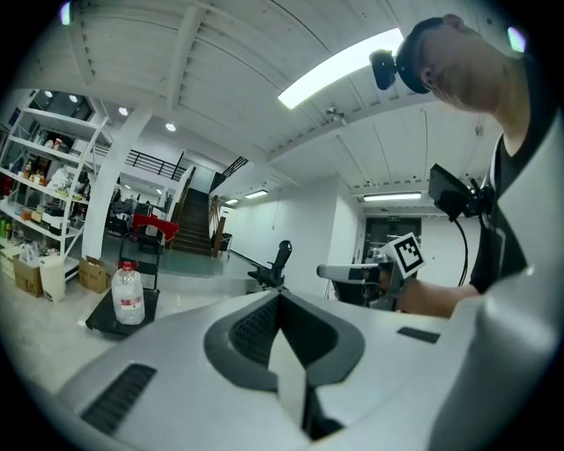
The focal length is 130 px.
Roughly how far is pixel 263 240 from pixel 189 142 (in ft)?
22.01

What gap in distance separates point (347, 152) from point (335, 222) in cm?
134.7

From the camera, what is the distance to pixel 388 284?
180mm

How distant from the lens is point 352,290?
8.43 inches

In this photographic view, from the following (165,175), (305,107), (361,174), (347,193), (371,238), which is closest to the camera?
(305,107)

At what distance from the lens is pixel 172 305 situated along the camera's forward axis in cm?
129.9

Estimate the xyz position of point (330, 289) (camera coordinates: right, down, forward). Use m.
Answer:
(1.059, 1.333, 2.477)

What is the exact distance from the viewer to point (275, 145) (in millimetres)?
2277

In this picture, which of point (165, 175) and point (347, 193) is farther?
point (165, 175)

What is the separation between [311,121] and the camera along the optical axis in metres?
1.59

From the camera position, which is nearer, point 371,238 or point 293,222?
point 293,222

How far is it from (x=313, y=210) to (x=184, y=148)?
826.4 cm

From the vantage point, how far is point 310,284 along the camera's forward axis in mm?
2549

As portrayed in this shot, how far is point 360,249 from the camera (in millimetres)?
4066

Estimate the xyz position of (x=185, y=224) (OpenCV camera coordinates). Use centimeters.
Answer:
(-332.8, -2.0, 415.1)

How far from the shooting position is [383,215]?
387.7 cm

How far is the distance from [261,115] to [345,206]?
2.50 m
